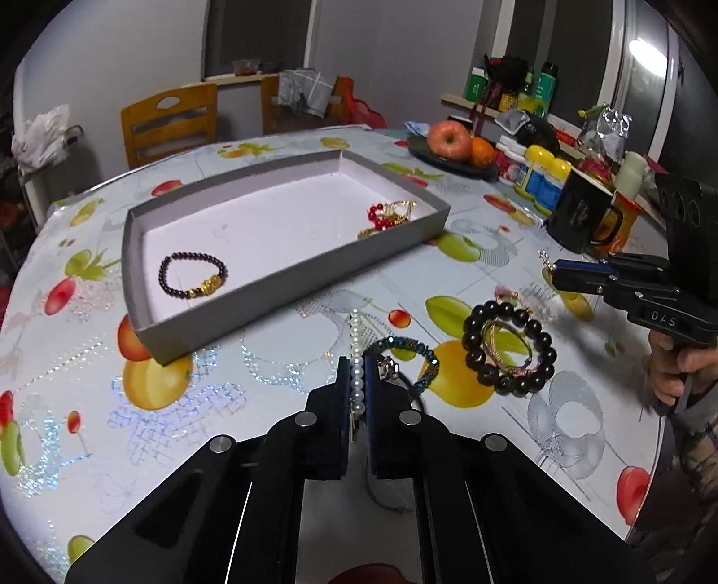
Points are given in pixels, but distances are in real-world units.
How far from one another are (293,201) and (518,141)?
54.9 centimetres

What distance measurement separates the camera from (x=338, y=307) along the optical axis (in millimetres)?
200

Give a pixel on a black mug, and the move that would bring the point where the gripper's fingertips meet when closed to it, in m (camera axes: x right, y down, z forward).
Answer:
(579, 216), offset (0.321, -0.152, 0.166)

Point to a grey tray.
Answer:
[287, 274]

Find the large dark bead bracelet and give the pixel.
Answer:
(507,348)

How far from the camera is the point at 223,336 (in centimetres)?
16.8

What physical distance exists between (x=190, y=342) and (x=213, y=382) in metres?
0.030

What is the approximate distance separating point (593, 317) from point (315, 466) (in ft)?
1.081

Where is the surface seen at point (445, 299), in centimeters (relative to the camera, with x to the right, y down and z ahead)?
(7.1, 0.2, 22.1)

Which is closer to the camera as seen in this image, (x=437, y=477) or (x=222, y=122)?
(x=437, y=477)

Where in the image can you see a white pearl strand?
(356, 355)

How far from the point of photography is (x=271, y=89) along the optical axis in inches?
33.98

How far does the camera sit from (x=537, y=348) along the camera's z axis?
0.631 ft

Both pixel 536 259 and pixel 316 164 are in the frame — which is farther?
pixel 316 164

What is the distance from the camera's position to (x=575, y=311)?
0.235 metres

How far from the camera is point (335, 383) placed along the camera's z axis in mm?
100

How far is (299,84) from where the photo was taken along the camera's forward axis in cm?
86.9

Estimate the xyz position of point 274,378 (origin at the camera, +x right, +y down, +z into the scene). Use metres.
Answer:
(-0.051, 0.049, 0.154)

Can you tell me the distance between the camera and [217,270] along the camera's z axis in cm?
20.7

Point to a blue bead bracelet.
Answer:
[406,355]

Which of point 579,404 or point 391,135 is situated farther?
point 391,135

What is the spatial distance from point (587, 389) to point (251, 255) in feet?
1.039
